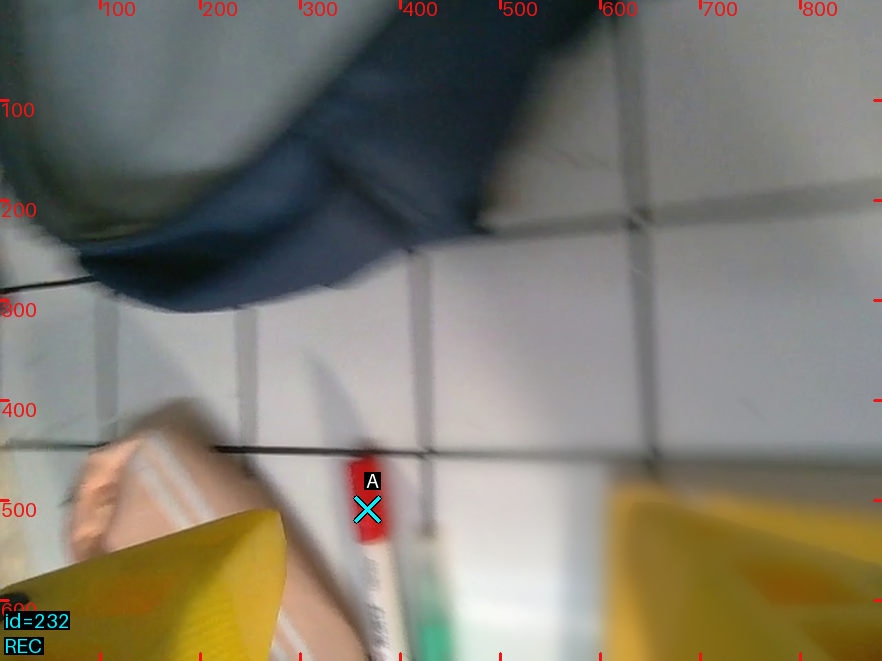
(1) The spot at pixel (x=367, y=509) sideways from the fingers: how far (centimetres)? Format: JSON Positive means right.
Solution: {"right_cm": -3.6}
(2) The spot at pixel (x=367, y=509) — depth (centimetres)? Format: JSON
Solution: {"result_cm": 24.8}
